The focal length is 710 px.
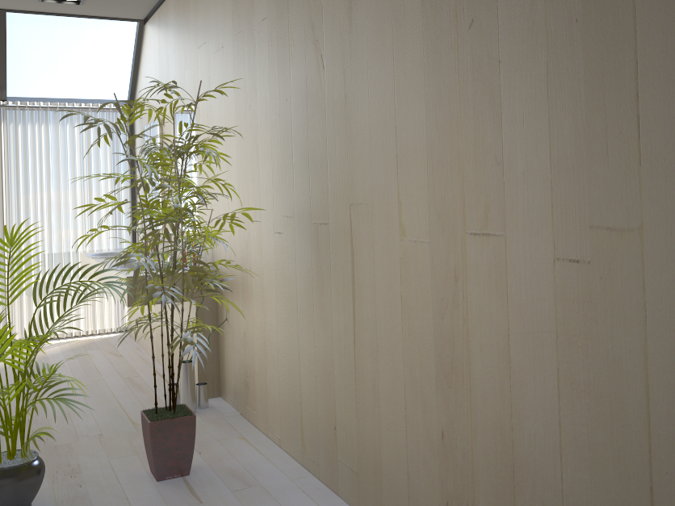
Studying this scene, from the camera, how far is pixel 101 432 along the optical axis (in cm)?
386

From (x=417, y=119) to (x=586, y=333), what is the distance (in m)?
0.89

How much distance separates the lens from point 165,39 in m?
5.30

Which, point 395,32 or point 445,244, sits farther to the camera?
point 395,32

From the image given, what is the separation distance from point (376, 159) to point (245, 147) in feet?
4.75

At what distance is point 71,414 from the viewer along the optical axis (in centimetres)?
420

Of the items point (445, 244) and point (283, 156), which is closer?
point (445, 244)

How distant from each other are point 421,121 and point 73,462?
2.38m

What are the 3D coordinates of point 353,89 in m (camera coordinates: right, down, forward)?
(0.06, -0.61, 2.62)

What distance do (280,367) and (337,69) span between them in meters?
1.49

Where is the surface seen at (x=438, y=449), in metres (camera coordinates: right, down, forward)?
(0.31, 0.61, 2.27)

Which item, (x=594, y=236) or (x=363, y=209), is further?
(x=363, y=209)

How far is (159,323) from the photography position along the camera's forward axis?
5322 mm

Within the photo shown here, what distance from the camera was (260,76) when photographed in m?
3.50

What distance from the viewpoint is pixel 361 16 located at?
2526 millimetres

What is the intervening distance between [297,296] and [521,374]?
59.3 inches

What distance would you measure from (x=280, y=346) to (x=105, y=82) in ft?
46.1

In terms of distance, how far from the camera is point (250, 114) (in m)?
3.67

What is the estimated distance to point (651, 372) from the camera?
1.51m

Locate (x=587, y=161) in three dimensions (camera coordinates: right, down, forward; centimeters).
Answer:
(57, -21, 161)

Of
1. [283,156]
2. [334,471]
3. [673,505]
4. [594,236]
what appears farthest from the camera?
[283,156]

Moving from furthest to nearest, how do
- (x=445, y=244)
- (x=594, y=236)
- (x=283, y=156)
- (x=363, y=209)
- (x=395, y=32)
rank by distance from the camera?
(x=283, y=156)
(x=363, y=209)
(x=395, y=32)
(x=445, y=244)
(x=594, y=236)

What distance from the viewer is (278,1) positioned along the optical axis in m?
3.24
